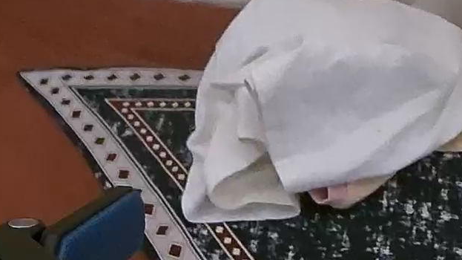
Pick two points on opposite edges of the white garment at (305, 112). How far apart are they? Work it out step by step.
Actual size ≈ 18.2 cm
Endpoints: (197, 96), (455, 136)
Apparent size = √((455 − 197)² + (136 − 96)²) = 261 px
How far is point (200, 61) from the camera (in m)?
0.467
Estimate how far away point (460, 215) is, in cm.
34.2
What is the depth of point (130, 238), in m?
0.128
